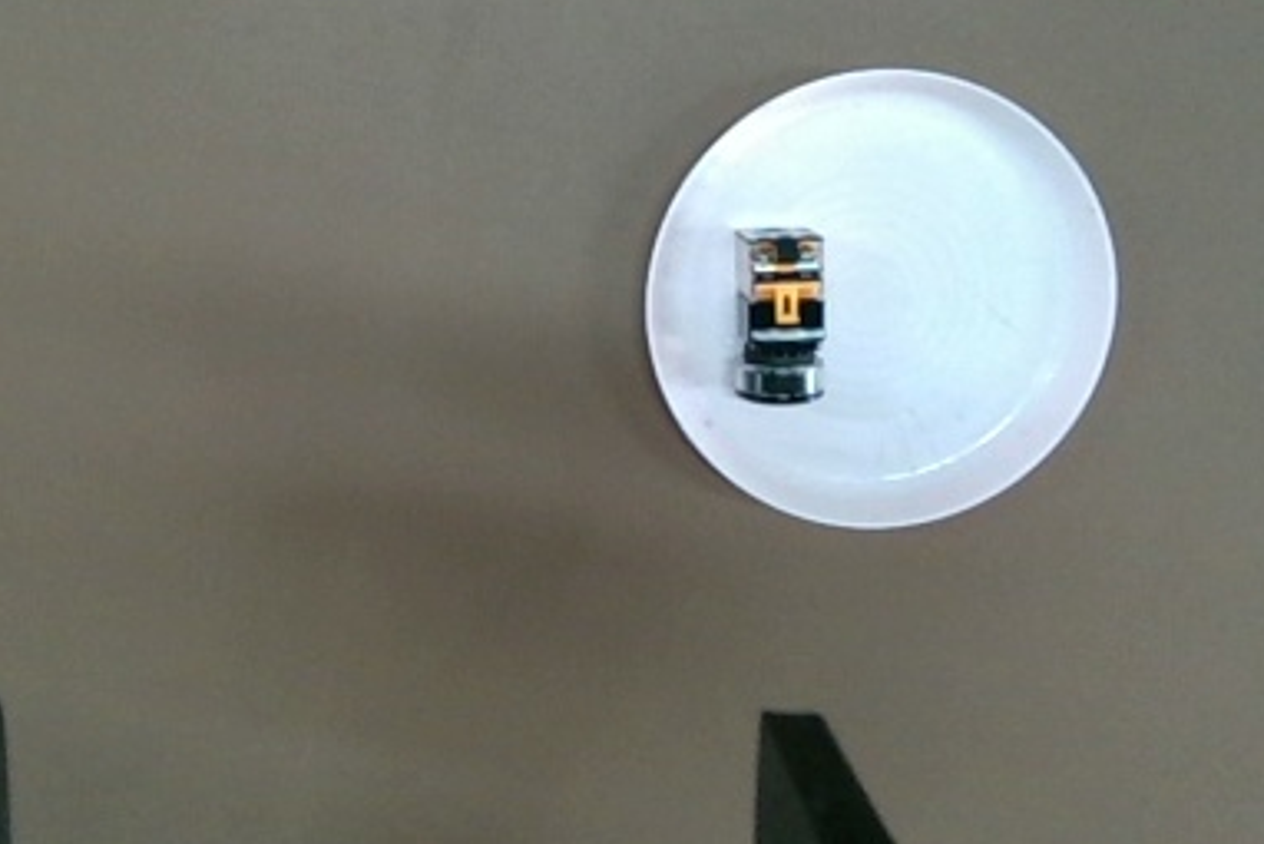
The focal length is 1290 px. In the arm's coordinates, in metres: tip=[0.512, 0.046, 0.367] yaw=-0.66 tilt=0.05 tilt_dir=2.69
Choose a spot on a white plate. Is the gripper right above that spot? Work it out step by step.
White plate: pixel (951, 206)
Going straight down, the gripper lands at: (489, 306)
Error right in the picture ~ 0.187 m
Error up in the picture ~ 0.040 m
Picture right, in the arm's axes = (cos(yaw), sin(yaw)) = (cos(-0.66), sin(-0.66)) = (0.790, -0.613)
Picture up, in the arm's axes = (-sin(yaw), cos(yaw)) = (0.613, 0.790)
Move = error right * picture right + error up * picture up = 0.187 * (0.790, -0.613) + 0.040 * (0.613, 0.790) = (0.172, -0.083) m
Goal = tip + move = (0.512, 0.046) + (0.172, -0.083) = (0.684, -0.037) m
Length of the move = sqrt(0.172**2 + (-0.083)**2) = 0.191 m
Lined up (within 0.02 m)? 0.191 >= 0.02, so no
